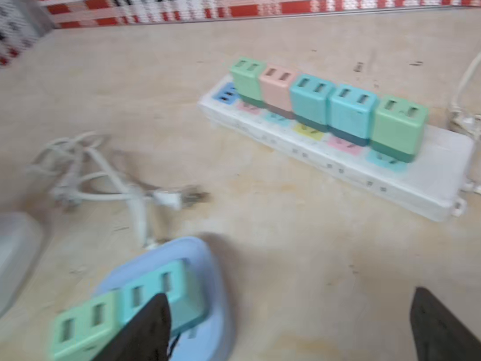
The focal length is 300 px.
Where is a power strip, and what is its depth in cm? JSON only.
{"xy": [421, 185], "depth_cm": 25.1}
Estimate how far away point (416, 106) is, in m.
0.247
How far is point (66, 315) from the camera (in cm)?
18.5
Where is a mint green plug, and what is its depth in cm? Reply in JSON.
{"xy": [398, 116], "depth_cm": 24.2}
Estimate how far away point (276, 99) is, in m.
0.318
